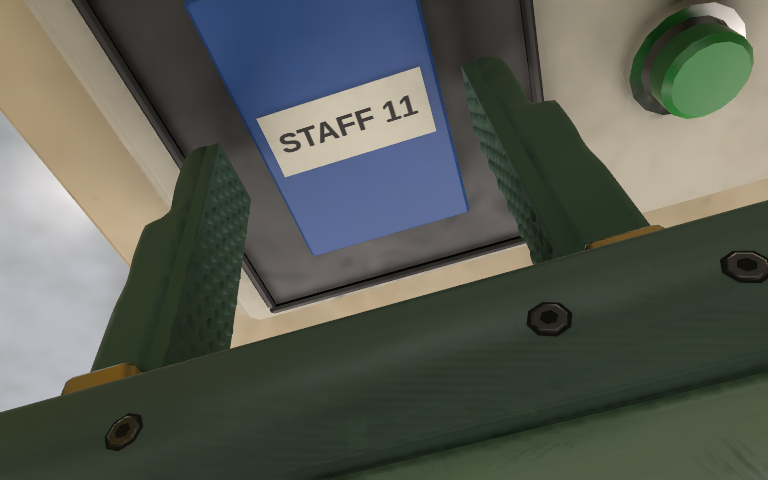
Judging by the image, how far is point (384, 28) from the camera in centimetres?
14.0

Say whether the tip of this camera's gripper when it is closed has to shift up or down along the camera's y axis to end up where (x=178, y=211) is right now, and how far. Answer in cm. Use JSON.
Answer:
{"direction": "down", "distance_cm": 2.2}

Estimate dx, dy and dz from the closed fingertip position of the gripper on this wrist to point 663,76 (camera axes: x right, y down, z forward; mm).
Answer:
(82, -15, -4)

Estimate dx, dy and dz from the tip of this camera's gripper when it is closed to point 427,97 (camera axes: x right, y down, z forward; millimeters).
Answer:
(21, -11, 3)

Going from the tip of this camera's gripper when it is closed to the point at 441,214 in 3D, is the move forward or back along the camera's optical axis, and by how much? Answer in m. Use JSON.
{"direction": "forward", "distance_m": 0.030}

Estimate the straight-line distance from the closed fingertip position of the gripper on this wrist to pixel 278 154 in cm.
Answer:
2.3

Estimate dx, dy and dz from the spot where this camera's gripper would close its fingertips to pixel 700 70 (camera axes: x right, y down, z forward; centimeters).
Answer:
(9.1, -1.6, -0.6)

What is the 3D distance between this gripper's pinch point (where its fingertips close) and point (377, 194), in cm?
2.7

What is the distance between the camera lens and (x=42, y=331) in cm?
149.4

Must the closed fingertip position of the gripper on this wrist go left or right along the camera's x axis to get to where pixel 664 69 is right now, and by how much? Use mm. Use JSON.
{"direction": "right", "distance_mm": 82}

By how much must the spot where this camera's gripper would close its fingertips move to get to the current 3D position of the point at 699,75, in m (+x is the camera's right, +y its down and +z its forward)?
(0.091, -0.015, -0.005)

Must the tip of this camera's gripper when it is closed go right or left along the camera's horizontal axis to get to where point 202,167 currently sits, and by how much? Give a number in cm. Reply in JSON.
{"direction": "left", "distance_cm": 3.6}

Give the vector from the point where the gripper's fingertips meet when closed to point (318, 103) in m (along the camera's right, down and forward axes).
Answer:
(-0.008, -0.009, 0.001)

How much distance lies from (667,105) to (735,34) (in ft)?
0.07

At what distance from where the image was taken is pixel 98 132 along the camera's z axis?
20.9cm

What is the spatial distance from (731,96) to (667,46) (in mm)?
22

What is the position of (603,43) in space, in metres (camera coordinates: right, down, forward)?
(0.060, -0.054, 0.153)

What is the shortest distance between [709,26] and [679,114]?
2.3cm

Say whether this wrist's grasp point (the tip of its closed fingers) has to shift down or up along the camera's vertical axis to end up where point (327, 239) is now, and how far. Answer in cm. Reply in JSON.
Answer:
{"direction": "down", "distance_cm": 2.8}

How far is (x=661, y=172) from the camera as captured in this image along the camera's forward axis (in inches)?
7.23
